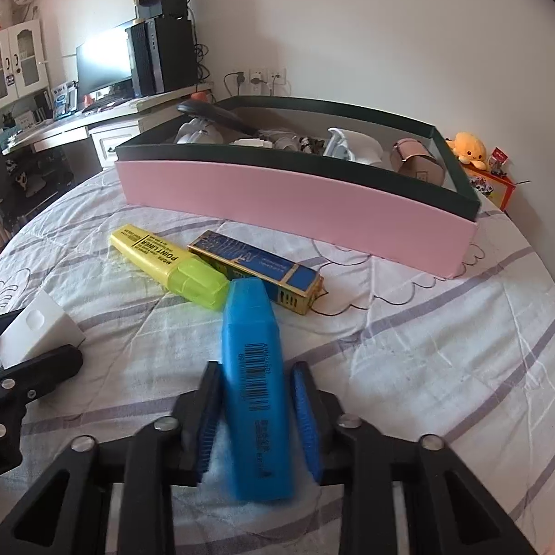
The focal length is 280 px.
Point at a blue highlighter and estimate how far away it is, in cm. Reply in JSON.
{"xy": [256, 394], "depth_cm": 9.9}
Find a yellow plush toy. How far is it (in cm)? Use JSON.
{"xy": [467, 146], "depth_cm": 71.9}
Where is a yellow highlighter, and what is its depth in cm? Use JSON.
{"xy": [170, 264], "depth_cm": 15.3}
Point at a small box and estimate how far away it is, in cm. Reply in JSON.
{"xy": [292, 285], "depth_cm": 14.0}
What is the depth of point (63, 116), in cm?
134.1
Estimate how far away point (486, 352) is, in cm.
11.4
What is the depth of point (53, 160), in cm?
123.1
